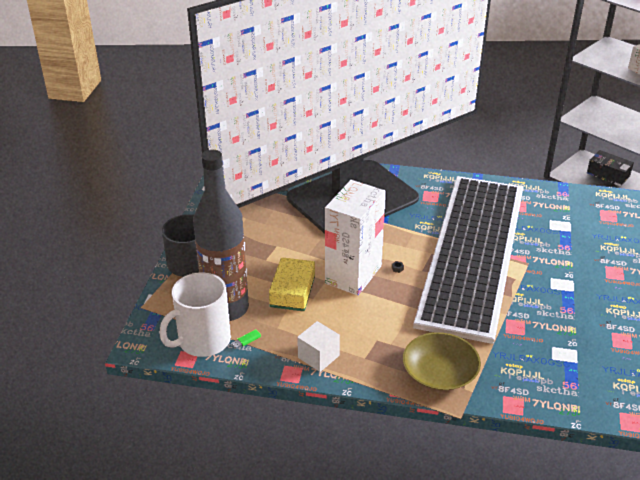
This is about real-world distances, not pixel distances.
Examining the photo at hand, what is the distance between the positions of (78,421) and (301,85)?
45.00 inches

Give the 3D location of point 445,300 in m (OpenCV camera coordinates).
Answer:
(0.208, 0.100, 1.451)

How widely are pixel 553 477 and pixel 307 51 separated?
118.8cm

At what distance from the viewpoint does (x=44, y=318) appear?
2.451m

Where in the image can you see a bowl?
[441,361]

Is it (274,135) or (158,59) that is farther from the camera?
(158,59)

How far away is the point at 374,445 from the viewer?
210.5 centimetres

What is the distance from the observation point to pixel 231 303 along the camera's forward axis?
141.6cm

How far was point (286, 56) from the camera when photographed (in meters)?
1.418

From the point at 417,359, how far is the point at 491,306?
0.170 m

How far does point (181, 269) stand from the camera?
1.515 metres

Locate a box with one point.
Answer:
[354,236]

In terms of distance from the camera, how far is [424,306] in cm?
144.0

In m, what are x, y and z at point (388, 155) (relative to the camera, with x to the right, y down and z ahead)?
(0.242, -0.298, 3.091)

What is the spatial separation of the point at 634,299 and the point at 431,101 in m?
0.526

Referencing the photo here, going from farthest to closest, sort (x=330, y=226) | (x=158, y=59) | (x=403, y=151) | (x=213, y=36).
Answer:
(x=158, y=59), (x=403, y=151), (x=330, y=226), (x=213, y=36)

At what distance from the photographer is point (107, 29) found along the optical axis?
3.724 meters

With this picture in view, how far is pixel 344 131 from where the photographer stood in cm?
158.7

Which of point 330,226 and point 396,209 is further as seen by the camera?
point 396,209
